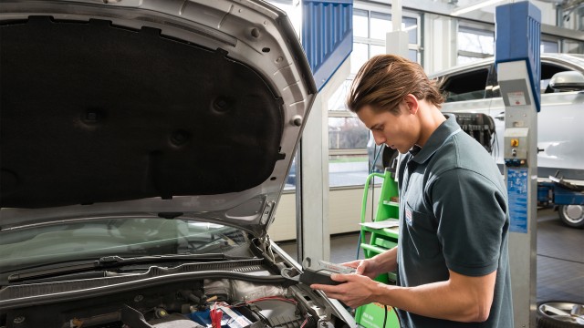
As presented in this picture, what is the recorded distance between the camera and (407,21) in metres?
7.77

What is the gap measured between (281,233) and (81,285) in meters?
4.37

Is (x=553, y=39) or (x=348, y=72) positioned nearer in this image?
(x=348, y=72)

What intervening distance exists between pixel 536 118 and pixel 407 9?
5.05 metres

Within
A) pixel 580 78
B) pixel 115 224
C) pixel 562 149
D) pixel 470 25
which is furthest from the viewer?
pixel 470 25

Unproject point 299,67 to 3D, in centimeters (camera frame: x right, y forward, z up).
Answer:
(3, 160, 35)

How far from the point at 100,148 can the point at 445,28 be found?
7529 mm

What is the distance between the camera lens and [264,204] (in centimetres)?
207

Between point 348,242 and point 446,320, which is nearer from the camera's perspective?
point 446,320

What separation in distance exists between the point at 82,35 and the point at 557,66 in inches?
192

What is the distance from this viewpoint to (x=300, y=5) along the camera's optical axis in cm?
254

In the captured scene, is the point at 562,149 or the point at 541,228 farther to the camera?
the point at 541,228

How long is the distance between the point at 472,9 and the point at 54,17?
739 centimetres

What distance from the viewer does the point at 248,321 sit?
1702mm

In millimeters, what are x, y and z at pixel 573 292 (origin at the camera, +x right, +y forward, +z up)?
(2669, 4129, -1216)

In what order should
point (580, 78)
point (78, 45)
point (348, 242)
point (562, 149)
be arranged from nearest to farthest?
point (78, 45), point (580, 78), point (562, 149), point (348, 242)

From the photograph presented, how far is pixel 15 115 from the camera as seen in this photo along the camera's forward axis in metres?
1.41

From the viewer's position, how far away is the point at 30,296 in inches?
60.3

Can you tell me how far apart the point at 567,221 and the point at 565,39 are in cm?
480

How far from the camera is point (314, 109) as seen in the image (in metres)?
2.81

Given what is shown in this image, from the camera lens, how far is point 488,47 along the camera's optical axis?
8.89 metres

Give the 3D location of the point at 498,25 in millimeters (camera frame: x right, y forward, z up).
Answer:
(1324, 2789, 891)

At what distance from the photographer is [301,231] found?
2.89 m
